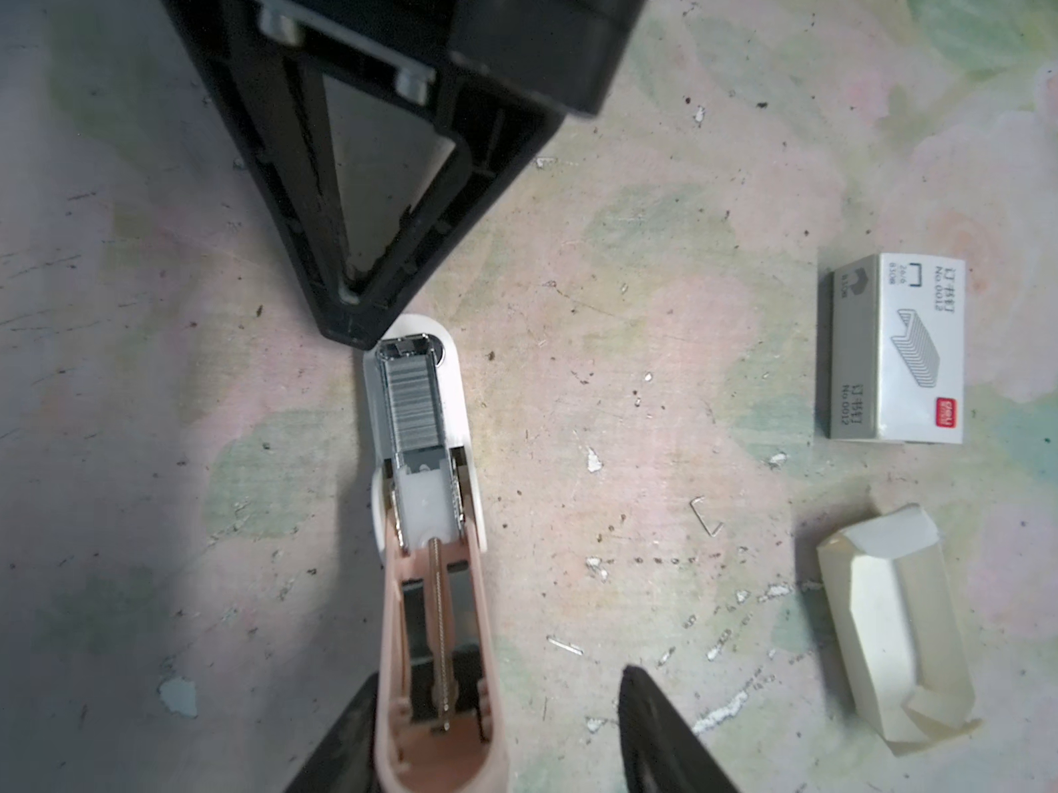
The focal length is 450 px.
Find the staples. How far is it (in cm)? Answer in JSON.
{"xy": [411, 407], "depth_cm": 12.2}
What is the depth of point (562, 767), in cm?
13.9
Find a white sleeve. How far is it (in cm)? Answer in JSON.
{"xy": [892, 352], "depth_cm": 13.7}
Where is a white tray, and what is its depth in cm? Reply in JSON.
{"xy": [892, 629], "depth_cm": 15.1}
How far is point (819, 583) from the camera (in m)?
0.15
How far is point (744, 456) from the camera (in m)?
0.15
